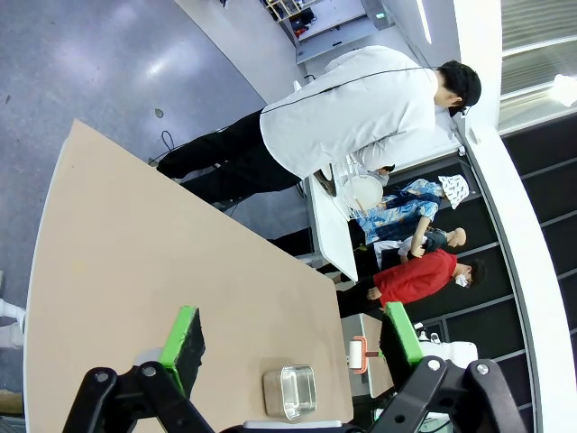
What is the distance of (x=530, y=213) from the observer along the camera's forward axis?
356.1 centimetres

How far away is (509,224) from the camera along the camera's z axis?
3.677 meters

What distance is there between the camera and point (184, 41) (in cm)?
224.7

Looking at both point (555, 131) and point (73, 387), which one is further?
point (555, 131)

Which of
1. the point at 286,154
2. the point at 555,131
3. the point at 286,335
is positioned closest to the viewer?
the point at 286,335

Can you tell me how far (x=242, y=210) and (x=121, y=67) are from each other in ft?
4.503

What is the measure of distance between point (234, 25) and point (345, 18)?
237.8cm

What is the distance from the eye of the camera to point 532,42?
102.65 inches

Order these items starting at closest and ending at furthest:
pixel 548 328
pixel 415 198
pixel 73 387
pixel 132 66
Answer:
pixel 73 387 < pixel 132 66 < pixel 415 198 < pixel 548 328

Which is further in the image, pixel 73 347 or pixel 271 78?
pixel 271 78

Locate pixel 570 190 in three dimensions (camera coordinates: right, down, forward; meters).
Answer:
(3.930, -0.428, 3.317)

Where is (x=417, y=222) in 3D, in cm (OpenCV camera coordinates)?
(85.7, 0.5, 204.1)

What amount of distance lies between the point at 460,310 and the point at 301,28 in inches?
197.00

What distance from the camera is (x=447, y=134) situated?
437.7cm

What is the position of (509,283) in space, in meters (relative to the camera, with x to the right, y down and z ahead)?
(3.008, 0.840, 3.670)

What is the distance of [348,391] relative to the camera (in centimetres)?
114.0

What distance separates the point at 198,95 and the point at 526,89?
4.142 metres

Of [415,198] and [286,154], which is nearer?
[286,154]

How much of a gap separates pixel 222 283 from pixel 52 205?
0.384 metres

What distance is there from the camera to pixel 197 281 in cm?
59.8

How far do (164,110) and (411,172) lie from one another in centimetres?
384.6

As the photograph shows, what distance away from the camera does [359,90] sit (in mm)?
1034

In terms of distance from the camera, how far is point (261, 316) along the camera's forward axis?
764mm
